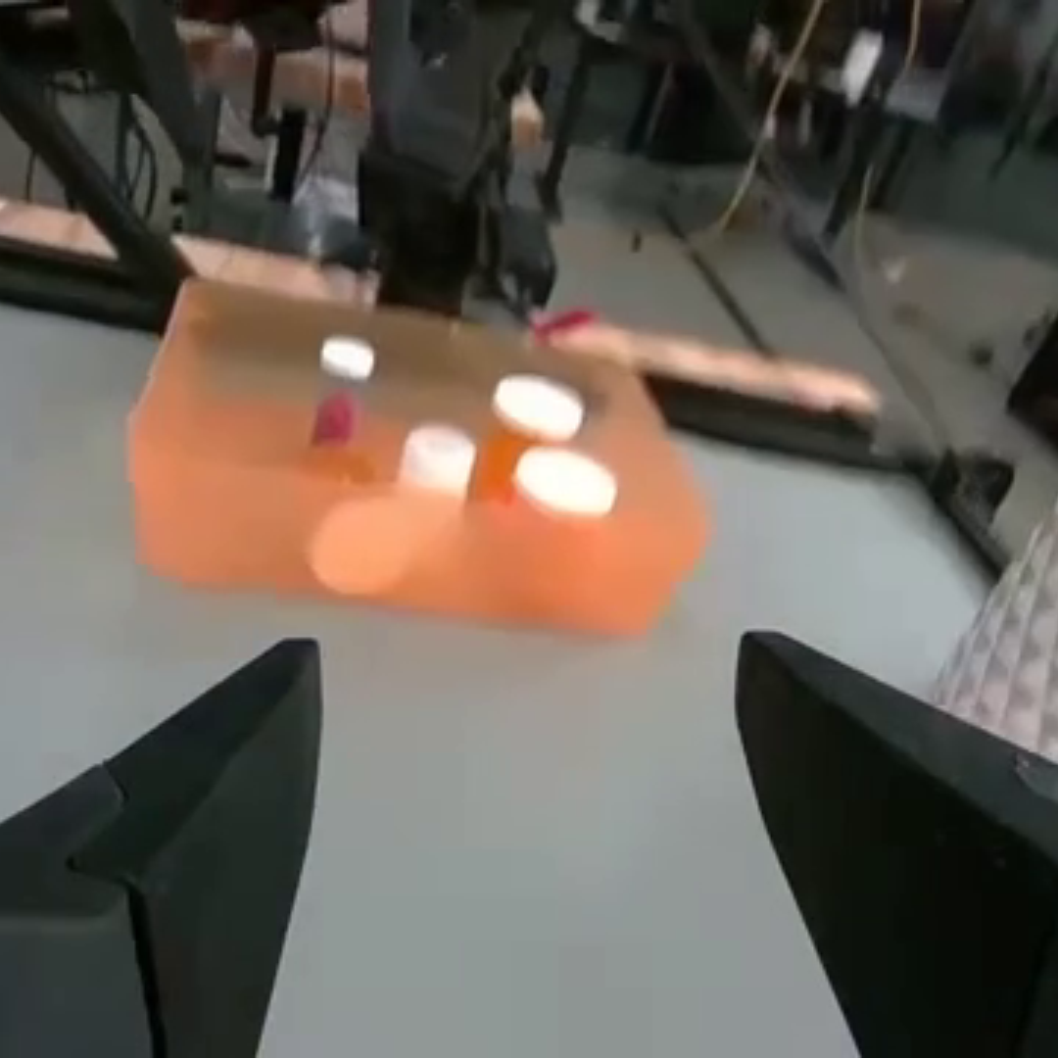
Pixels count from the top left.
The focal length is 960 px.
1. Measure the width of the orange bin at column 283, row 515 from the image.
That'd be about 24.4 centimetres.
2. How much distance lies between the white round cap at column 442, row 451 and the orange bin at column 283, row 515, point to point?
7.8 centimetres or so.
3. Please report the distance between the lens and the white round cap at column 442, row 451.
42.1 centimetres from the camera.
